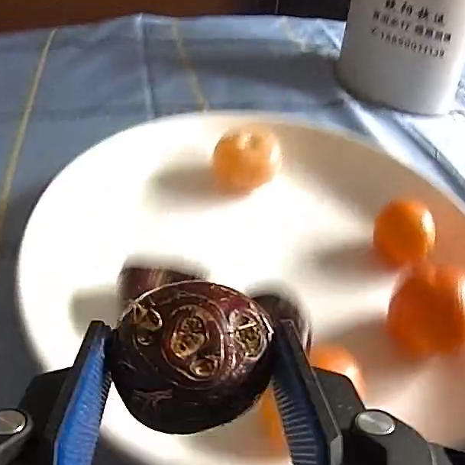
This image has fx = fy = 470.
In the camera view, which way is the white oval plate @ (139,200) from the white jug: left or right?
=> Left.
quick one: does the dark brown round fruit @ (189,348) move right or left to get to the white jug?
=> Right.
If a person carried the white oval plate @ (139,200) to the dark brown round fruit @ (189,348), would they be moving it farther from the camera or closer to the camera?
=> Closer.
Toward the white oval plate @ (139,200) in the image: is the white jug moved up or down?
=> Down.
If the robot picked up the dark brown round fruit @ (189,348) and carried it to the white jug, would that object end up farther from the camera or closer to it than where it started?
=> Farther.
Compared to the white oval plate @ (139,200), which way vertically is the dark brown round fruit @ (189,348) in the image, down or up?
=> Down.
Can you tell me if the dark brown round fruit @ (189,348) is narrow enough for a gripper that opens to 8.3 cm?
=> Yes.
